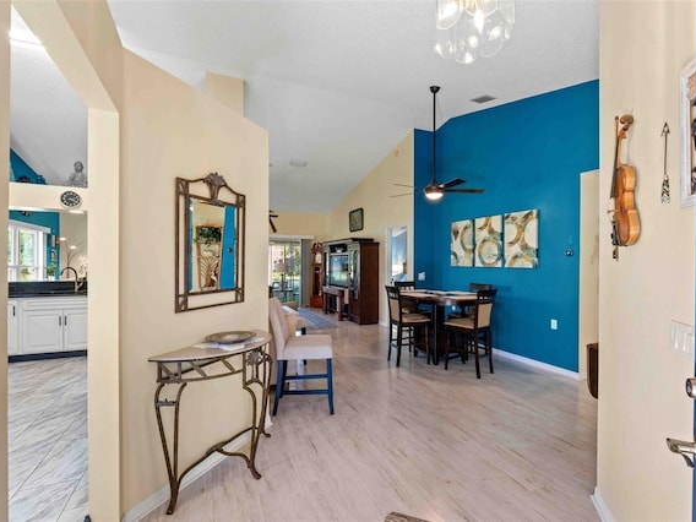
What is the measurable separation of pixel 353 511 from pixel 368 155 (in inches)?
251

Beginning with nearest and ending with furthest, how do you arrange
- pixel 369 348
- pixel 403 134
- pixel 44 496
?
pixel 44 496, pixel 369 348, pixel 403 134

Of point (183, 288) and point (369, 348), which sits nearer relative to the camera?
point (183, 288)

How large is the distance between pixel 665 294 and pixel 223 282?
2.30 meters

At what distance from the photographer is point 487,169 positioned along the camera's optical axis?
16.8 feet

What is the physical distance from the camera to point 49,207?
2.78m

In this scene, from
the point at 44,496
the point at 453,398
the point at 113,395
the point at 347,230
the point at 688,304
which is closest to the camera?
the point at 688,304

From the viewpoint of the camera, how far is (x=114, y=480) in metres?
1.71

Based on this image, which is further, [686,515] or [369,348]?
[369,348]

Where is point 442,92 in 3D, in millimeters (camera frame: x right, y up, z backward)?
(1278, 2256, -4624)

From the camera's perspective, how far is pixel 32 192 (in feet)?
8.73

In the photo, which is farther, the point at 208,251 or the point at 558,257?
the point at 558,257

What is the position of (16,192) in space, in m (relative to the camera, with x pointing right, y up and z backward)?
(-2.34, 0.48, -2.53)

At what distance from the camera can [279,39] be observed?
352 centimetres

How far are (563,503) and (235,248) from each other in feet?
8.13

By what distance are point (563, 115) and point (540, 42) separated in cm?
111

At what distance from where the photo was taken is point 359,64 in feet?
13.0

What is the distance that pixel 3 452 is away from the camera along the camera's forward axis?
82 cm

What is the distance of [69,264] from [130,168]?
23.7 feet

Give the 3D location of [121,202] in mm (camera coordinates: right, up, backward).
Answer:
(-1103, 285, -1738)

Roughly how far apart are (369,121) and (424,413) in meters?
4.78

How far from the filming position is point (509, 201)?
476 centimetres

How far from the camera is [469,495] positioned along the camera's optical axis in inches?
76.6
